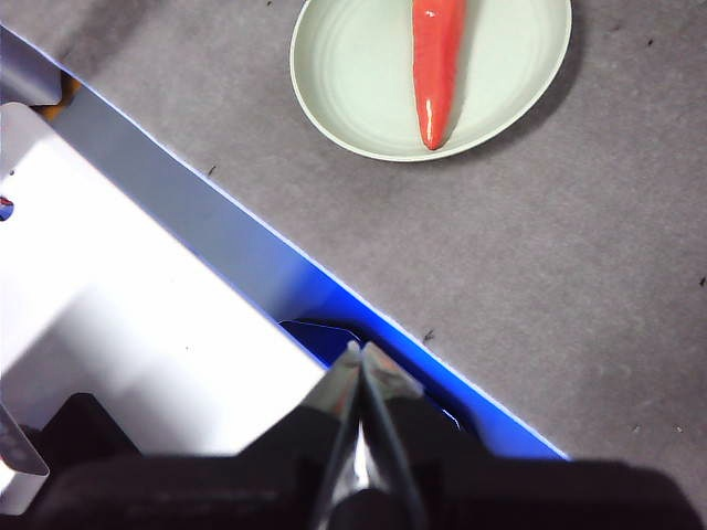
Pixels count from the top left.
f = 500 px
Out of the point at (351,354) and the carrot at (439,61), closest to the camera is the point at (351,354).
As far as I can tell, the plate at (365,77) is 38.6cm from the camera.
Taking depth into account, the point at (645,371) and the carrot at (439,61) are 23.3cm apart.
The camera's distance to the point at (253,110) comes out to 40.5cm.
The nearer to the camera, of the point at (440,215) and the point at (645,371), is the point at (645,371).
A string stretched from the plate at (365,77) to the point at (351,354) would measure 31.1cm.
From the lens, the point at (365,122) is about 37.5cm away.
